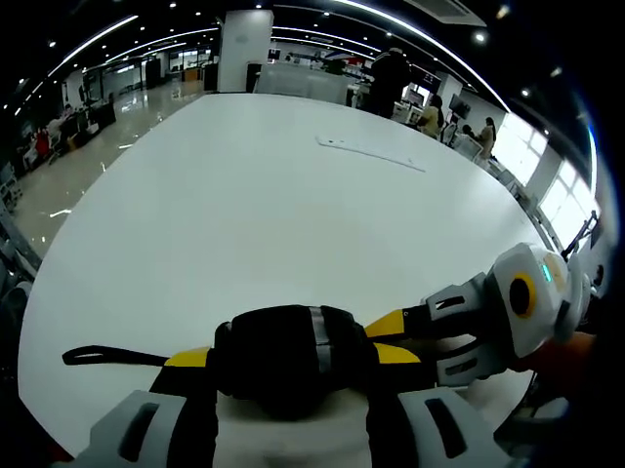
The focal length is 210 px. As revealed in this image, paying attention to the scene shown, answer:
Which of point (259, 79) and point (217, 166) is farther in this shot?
point (259, 79)

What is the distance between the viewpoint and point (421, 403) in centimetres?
4.6

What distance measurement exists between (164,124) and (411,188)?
0.643m

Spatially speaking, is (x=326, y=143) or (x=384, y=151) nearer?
(x=326, y=143)

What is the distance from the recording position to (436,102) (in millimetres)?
2095

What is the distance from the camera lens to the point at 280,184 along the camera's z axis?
282mm

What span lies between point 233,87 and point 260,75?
396.0 centimetres

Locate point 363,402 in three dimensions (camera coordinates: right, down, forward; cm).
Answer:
(5.0, 12.7, 12.8)

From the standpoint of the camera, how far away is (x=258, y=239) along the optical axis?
215mm

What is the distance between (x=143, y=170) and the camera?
10.32 inches

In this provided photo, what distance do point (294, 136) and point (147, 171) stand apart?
30.9 cm

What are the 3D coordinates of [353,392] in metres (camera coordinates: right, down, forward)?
(0.041, 0.118, 0.134)

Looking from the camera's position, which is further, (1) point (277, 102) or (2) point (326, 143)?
(1) point (277, 102)

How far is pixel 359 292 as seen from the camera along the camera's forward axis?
196 mm

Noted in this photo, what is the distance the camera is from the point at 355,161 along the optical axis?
383 millimetres

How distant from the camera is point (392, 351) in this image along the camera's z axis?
0.089 metres

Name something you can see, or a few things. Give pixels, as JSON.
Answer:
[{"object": "thin black strap", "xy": [98, 356]}]

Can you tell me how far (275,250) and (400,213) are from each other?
0.209m
